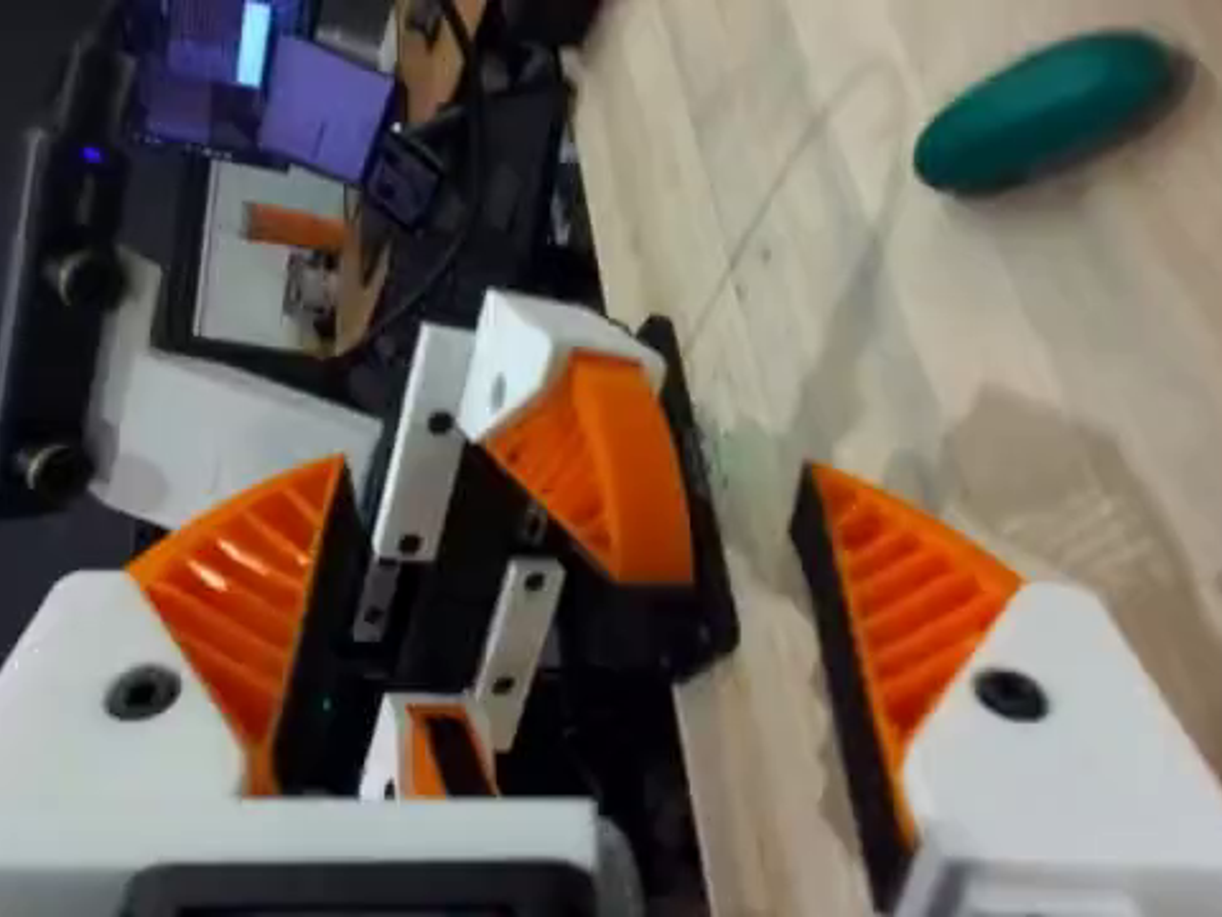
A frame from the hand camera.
If I'm looking through this camera, how far away is the dark green vegetable at (1098,85)?
1: 42.3 centimetres
2: 16.5 centimetres
3: 26.4 centimetres
3
how wide is the dark green vegetable at (1098,85), more than 2 centimetres?
1: Yes
2: No
1
